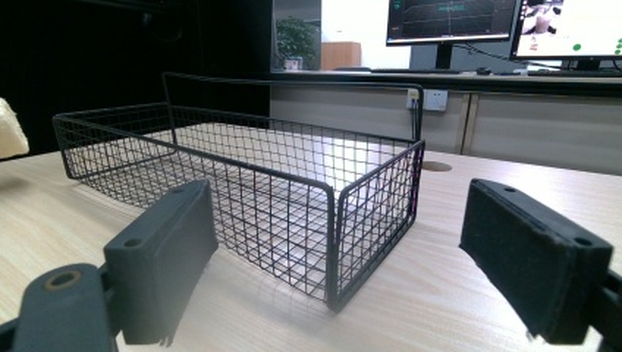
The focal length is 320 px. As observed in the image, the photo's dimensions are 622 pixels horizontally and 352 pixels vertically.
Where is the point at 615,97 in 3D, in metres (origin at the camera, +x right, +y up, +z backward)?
(0.677, 0.174, -0.705)

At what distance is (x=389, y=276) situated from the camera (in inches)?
8.73

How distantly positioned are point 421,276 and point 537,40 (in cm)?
93.9

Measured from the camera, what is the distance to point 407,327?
0.18 meters

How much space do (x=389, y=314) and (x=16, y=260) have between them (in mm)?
271

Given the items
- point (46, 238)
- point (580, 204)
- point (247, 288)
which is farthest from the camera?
point (580, 204)

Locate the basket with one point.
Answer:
(242, 184)

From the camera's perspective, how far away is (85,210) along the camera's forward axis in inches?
12.59

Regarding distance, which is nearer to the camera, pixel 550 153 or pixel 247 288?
pixel 247 288

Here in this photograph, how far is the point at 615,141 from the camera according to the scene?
724 mm

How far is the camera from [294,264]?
9.21 inches

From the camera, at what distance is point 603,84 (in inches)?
27.58

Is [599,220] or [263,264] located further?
[599,220]

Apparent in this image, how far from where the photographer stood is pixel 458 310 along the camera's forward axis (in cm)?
19.0

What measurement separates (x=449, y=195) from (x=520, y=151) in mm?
622

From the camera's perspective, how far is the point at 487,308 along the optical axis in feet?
0.62

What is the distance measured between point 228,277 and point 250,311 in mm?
38

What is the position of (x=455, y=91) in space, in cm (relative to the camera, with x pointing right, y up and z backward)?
(40.1, 23.2, -87.8)
